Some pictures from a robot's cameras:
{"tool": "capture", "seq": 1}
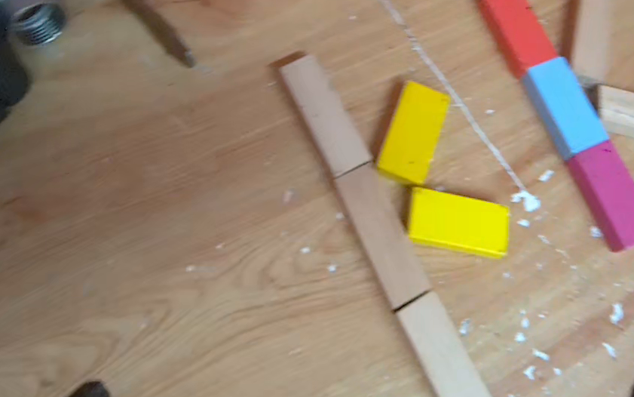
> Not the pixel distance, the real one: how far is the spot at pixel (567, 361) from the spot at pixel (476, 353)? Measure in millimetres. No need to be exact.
52
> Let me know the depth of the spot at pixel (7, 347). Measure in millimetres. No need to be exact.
288
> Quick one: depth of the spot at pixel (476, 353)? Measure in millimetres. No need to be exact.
289
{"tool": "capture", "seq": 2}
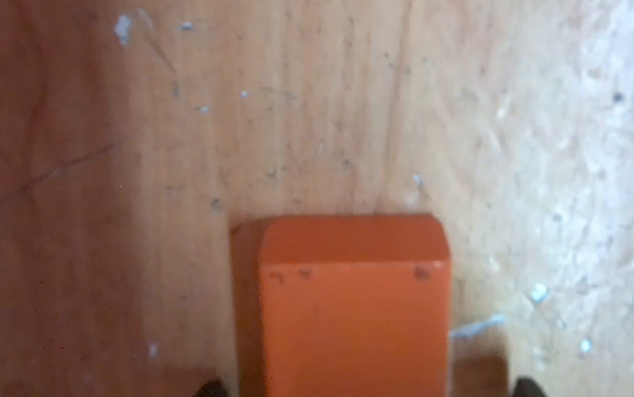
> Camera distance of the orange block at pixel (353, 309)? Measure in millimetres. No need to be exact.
81
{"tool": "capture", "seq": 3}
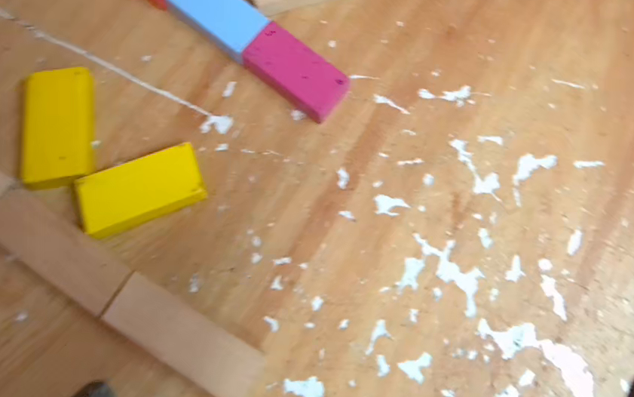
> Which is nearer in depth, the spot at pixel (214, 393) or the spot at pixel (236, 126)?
spot at pixel (214, 393)
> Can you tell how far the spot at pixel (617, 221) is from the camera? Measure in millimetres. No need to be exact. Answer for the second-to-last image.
88
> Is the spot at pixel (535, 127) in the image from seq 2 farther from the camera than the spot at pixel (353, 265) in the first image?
No.
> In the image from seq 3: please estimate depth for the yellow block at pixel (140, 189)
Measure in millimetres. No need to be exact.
275
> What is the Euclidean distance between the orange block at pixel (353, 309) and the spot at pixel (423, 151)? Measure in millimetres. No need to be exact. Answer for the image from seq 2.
27
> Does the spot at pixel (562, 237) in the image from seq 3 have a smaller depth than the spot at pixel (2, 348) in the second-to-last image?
No.
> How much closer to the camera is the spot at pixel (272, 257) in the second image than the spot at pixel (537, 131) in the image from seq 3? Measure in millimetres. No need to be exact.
220
